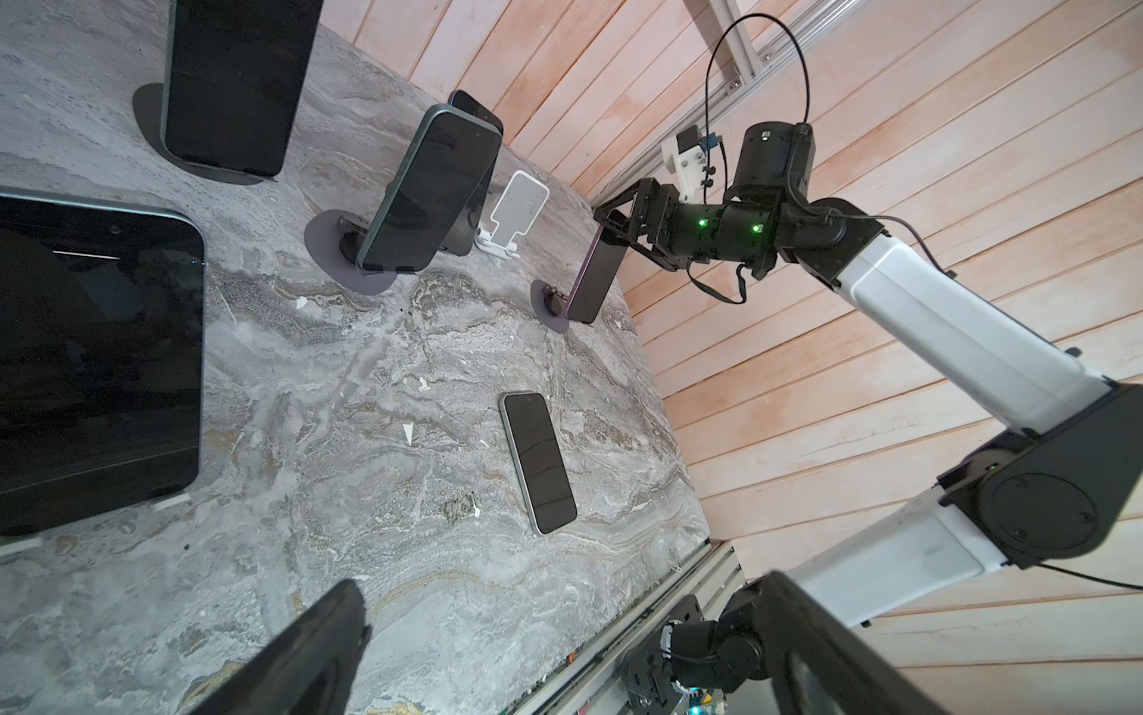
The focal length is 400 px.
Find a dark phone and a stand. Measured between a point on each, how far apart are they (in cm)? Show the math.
Dark phone: pixel (454, 147), depth ≈ 29.6 cm
Stand: pixel (149, 95), depth ≈ 30.5 cm
Offset across the image ≈ 23.8 cm
Depth offset = 30.5 - 29.6 = 0.9 cm
Total distance = √(offset across the image² + depth offset²) = √(23.8² + 0.9²) = 23.8 cm
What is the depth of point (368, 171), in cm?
44.3
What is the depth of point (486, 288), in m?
0.514
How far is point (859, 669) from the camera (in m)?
0.064
